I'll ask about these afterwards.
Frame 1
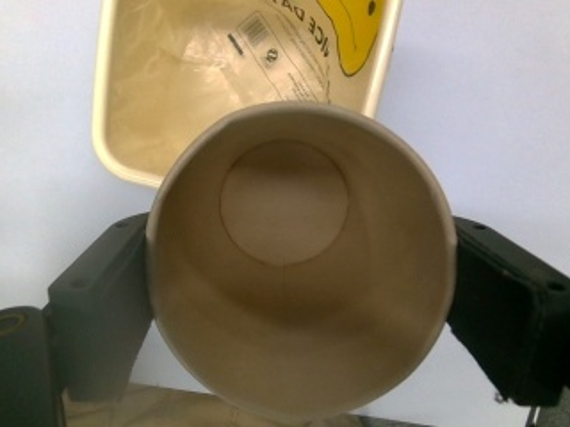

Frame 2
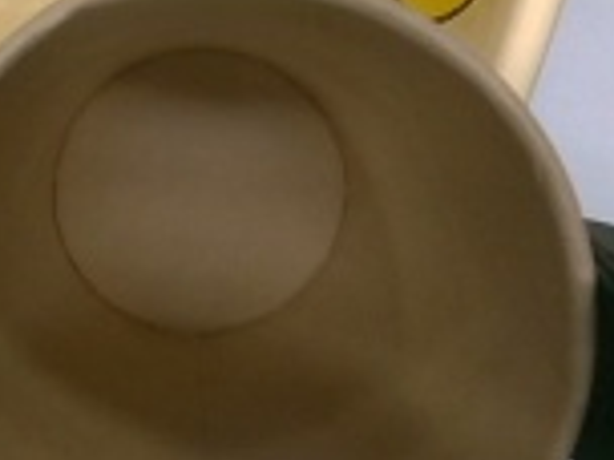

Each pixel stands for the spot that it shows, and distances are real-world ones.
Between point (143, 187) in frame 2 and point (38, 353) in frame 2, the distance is 4.5cm.
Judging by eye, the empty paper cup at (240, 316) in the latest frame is 16.6cm from the camera.
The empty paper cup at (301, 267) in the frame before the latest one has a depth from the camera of 16.0cm.
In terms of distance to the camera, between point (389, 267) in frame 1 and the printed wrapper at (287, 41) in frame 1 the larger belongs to the printed wrapper at (287, 41) in frame 1.
